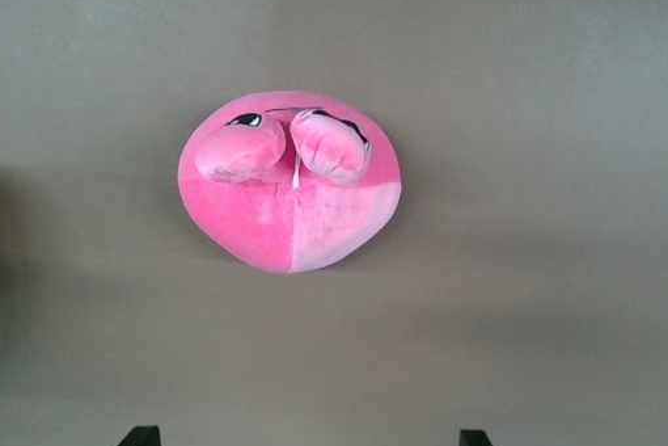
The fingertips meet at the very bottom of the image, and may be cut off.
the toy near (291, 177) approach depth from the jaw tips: 8.0 inches.
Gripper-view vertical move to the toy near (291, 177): Up.
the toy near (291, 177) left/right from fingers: Left by 1.1 inches.
